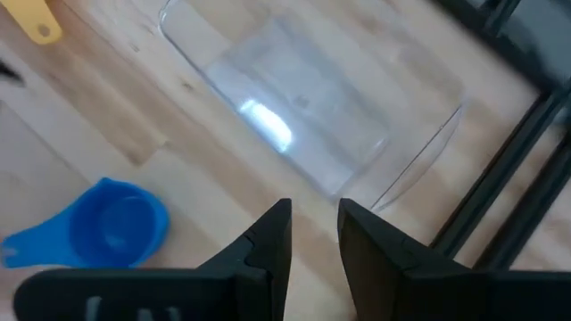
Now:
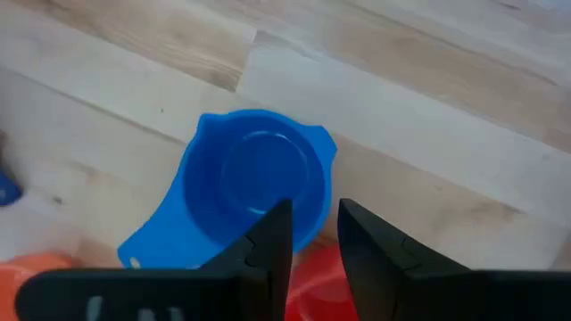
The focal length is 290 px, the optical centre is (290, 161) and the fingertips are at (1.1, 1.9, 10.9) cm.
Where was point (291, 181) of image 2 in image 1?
[139, 230]
